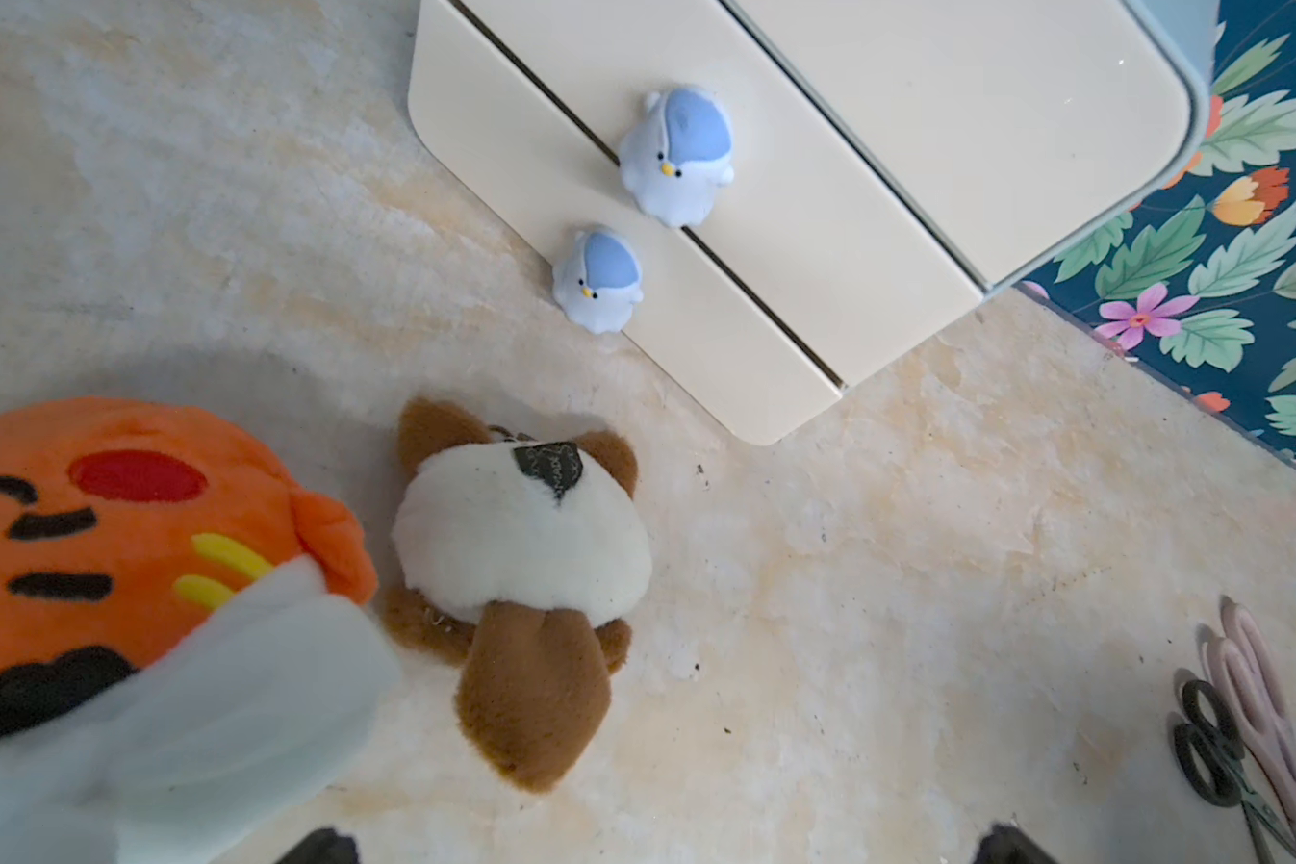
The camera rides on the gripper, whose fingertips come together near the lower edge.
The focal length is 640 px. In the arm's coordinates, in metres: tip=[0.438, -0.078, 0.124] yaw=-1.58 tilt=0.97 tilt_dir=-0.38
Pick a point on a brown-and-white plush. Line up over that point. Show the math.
Brown-and-white plush: at (517, 531)
Spot straight below the gripper: (498, 826)
Offset right in the picture ~ -0.013 m (measured parallel to the ground, though from here the point appears right of the landing spot)
Offset up in the picture ~ 0.068 m
Picture right, in the arm's axes = (cos(yaw), sin(yaw)) = (cos(-1.58), sin(-1.58)) = (-0.009, -1.000)
Picture up, in the arm's axes = (-sin(yaw), cos(yaw)) = (1.000, -0.009)
Move = offset right * picture right + offset up * picture up = -0.013 * (-0.009, -1.000) + 0.068 * (1.000, -0.009) = (0.068, 0.012) m
New position = tip + move = (0.438, -0.078) + (0.068, 0.012) = (0.506, -0.066) m
Length of the move = sqrt(0.068**2 + 0.012**2) = 0.069 m
Already lined up (within 0.02 m)? 0.069 >= 0.02, so no
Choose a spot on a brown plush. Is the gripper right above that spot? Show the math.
Brown plush: at (536, 660)
Spot straight below the gripper: (498, 826)
Offset right in the picture ~ -0.004 m
Offset up in the picture ~ 0.038 m
Picture right, in the arm's axes = (cos(yaw), sin(yaw)) = (cos(-1.58), sin(-1.58)) = (-0.009, -1.000)
Picture up, in the arm's axes = (-sin(yaw), cos(yaw)) = (1.000, -0.009)
Move = offset right * picture right + offset up * picture up = -0.004 * (-0.009, -1.000) + 0.038 * (1.000, -0.009) = (0.038, 0.004) m
New position = tip + move = (0.438, -0.078) + (0.038, 0.004) = (0.476, -0.074) m
Length of the move = sqrt(0.038**2 + 0.004**2) = 0.038 m
Lined up (within 0.02 m)? 0.038 >= 0.02, so no
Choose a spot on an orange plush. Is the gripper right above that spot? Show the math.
Orange plush: at (48, 547)
Spot straight below the gripper: (498, 826)
Offset right in the picture ~ -0.097 m
Offset up in the picture ~ 0.045 m
Picture right, in the arm's axes = (cos(yaw), sin(yaw)) = (cos(-1.58), sin(-1.58)) = (-0.009, -1.000)
Picture up, in the arm's axes = (-sin(yaw), cos(yaw)) = (1.000, -0.009)
Move = offset right * picture right + offset up * picture up = -0.097 * (-0.009, -1.000) + 0.045 * (1.000, -0.009) = (0.046, 0.097) m
New position = tip + move = (0.438, -0.078) + (0.046, 0.097) = (0.484, 0.019) m
Length of the move = sqrt(0.046**2 + 0.097**2) = 0.107 m
Lined up (within 0.02 m)? 0.107 >= 0.02, so no
